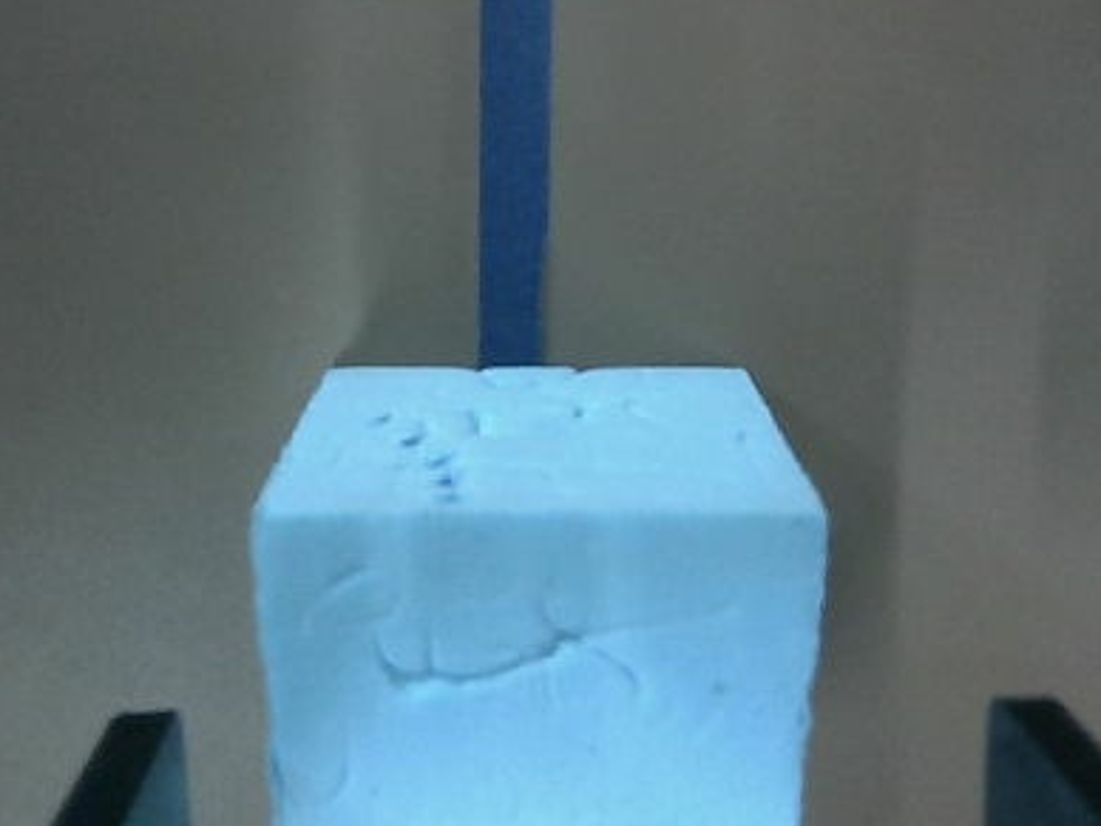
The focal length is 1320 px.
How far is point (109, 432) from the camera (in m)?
0.197
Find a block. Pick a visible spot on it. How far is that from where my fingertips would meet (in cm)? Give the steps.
Where the fingertips would meet: pixel (576, 733), depth ≈ 16.0 cm
Block: pixel (540, 583), depth ≈ 13.7 cm
Forward = object depth − fingertip depth = 13.7 − 16.0 = -2.3 cm
Right of the fingertips ≈ -0.5 cm
Down from the fingertips ≈ -2.4 cm
Distance = √(forward² + right² + down²) = √((-2.3)² + (-0.5)² + (-2.4)²) = 3.4 cm
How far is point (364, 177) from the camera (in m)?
0.189
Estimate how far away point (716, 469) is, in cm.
14.9
